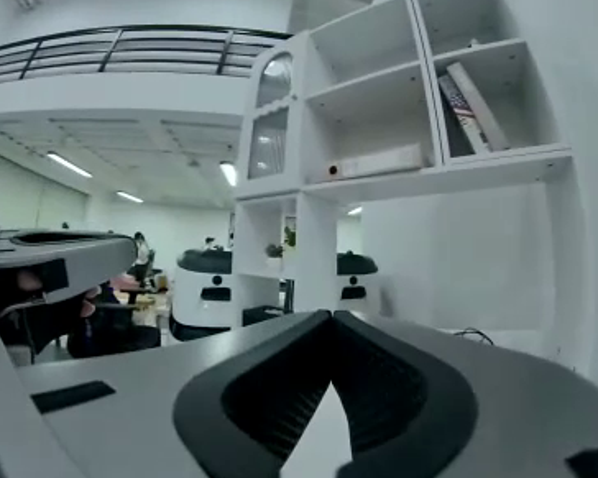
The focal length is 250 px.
### camera to point 375,232 distance pls
Answer in centimeters. Digits only.
180.8

### Need depth of point 557,145 from the camera. Answer in centimeters. Digits only.
31.3

### Give the depth of point 452,227 relative to the camera. Answer in centimeters. Digits only.
100.0

### By how much does the camera's distance to point 160,151 exceed its distance to point 390,50? Answer in centimeters. Digits only.
276.4

